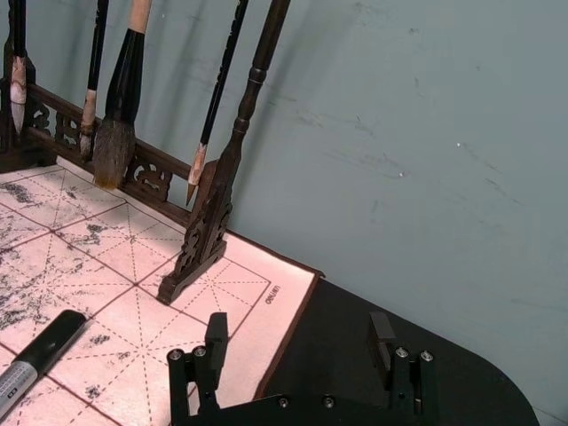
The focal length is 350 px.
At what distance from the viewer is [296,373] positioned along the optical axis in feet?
0.956

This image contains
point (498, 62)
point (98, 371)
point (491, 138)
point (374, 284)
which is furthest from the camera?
point (374, 284)

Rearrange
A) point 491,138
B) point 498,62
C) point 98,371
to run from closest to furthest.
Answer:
point 98,371
point 498,62
point 491,138

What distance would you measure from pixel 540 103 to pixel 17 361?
45.7 centimetres

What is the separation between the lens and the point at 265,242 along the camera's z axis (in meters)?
0.447

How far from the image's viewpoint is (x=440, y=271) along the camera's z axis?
1.305 ft

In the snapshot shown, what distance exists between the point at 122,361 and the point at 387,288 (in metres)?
0.298

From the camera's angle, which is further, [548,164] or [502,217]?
[502,217]

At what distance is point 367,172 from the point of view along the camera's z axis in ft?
1.268

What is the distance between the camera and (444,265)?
0.395 m

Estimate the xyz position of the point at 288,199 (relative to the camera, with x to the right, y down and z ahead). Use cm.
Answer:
(0.8, -1.7, 42.2)

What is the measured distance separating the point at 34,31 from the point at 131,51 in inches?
11.03

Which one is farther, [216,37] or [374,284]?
[374,284]

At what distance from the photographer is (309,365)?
0.303 metres

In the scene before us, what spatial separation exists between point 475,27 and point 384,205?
18.8cm

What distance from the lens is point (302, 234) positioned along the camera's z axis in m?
0.431

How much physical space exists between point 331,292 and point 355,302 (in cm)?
3.0

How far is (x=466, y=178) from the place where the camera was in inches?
14.14

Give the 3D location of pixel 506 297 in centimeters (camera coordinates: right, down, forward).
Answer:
(25.0, 9.4, 38.6)

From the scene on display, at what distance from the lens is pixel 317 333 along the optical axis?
342mm

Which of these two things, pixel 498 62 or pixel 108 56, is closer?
pixel 498 62

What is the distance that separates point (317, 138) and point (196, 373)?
0.998 ft

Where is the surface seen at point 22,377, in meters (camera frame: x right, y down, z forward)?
(-0.153, 0.097, 0.205)
